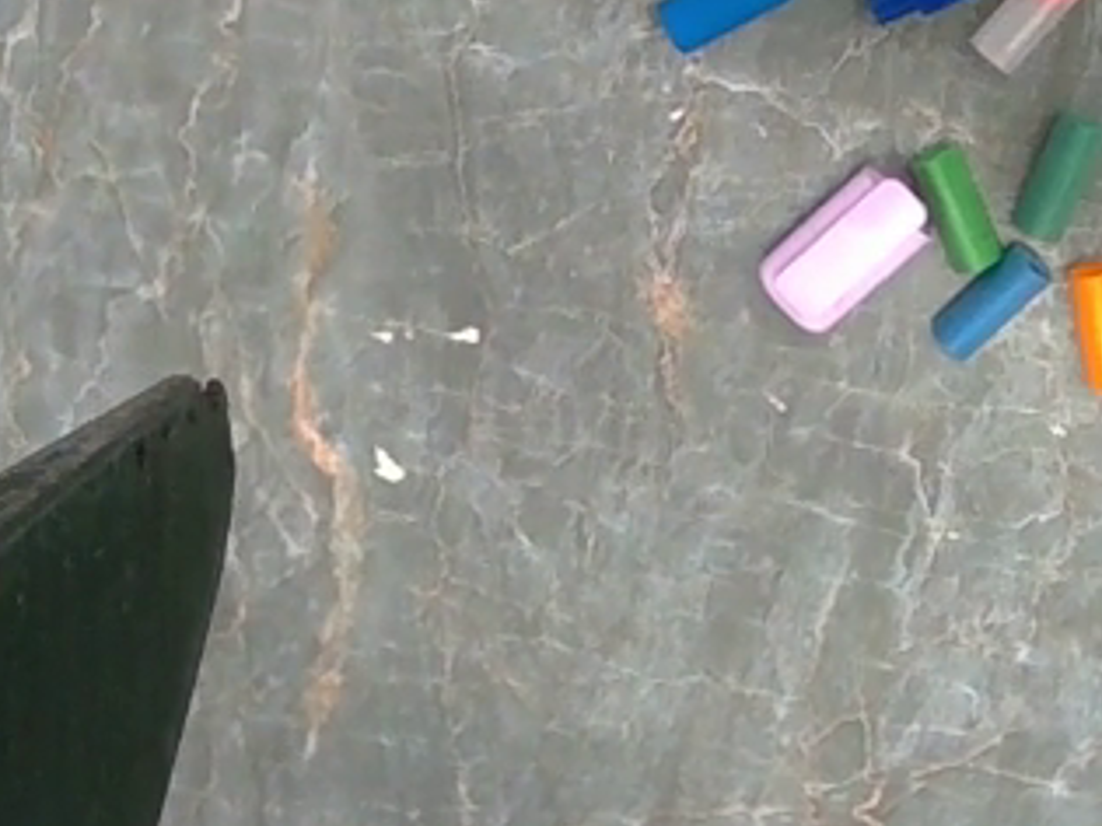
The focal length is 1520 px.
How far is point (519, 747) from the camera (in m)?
0.435
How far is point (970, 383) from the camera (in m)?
0.383
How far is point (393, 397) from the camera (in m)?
0.420
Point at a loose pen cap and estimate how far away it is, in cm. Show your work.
Location: (960, 208)
Opposite edges: (931, 149), (984, 271)
Apparent size = sqrt((984 - 931)^2 + (271 - 149)^2) = 133 px
Physical size ≈ 3.2 cm
Depth = focal length * physical size / apparent size = 1520 * 3.2 / 133 = 36.6 cm
